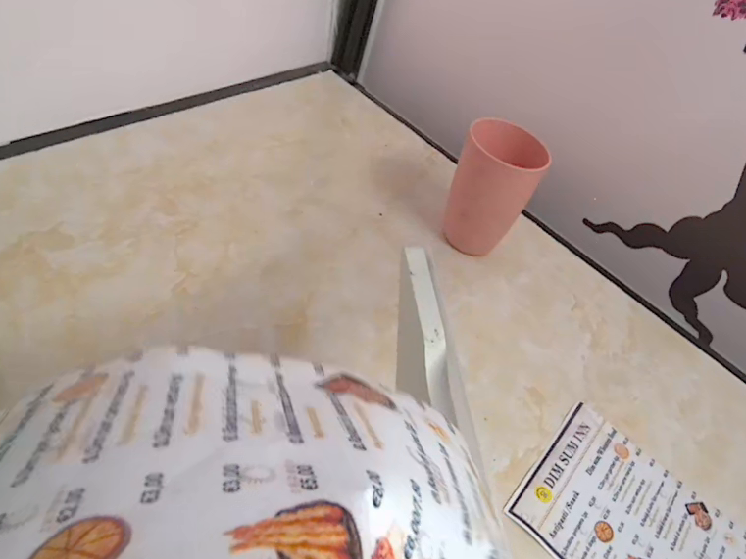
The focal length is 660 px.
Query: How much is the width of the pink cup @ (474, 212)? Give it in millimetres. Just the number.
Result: 69
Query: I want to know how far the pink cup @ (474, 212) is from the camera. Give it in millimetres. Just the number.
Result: 607
